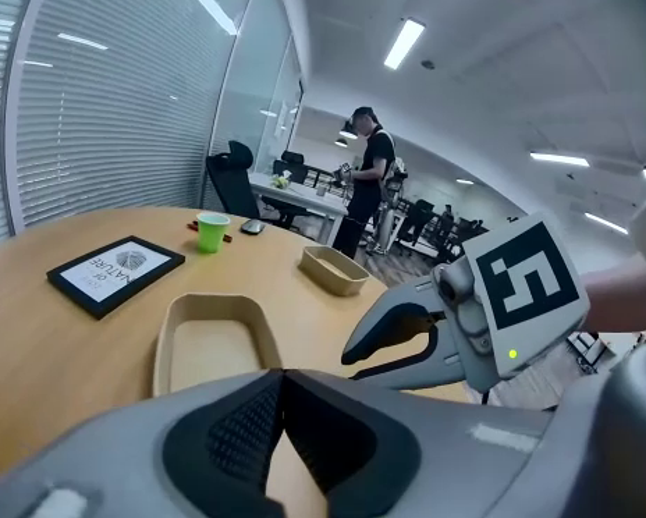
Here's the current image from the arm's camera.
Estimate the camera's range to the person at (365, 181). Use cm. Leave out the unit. 176.3
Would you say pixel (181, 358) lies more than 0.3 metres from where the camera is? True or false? False
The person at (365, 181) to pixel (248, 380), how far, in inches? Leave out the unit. 73.4
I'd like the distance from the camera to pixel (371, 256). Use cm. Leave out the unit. 347.9
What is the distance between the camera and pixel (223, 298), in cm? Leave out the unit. 23.8
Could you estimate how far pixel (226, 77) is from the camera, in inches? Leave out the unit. 38.9
